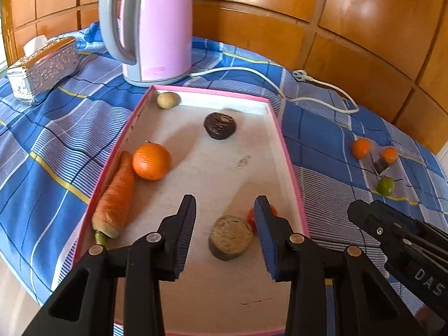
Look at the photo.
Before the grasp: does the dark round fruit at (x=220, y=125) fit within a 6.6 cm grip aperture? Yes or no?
Yes
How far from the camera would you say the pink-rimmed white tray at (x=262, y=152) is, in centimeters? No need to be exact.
25 cm, roughly.
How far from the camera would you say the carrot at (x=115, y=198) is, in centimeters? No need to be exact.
I'd estimate 15 cm.
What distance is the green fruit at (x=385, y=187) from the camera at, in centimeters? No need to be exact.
About 24 cm.
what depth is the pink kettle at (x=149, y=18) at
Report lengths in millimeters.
Estimated at 242 mm.
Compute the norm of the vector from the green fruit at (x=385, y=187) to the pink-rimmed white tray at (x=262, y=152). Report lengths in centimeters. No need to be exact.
approx 22 cm
